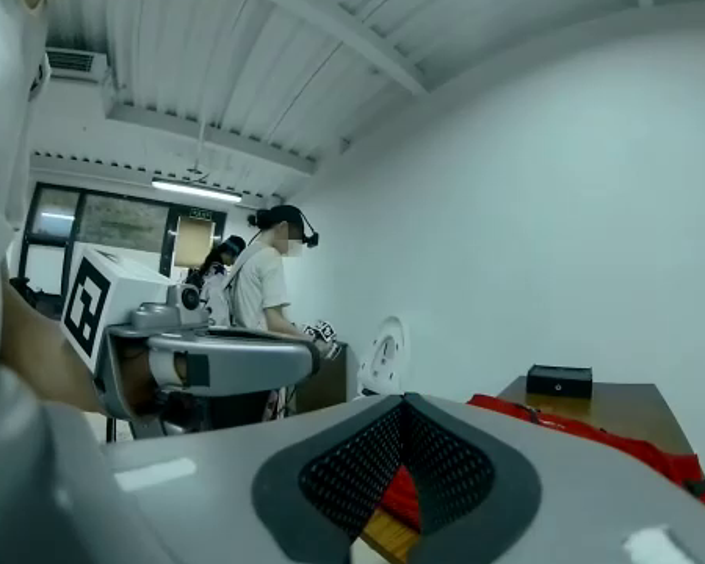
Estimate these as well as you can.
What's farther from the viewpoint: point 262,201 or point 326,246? point 262,201
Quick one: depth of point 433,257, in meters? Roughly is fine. 1.4
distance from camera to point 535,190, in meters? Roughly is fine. 0.9
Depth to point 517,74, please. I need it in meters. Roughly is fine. 0.9
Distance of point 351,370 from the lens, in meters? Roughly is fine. 1.9
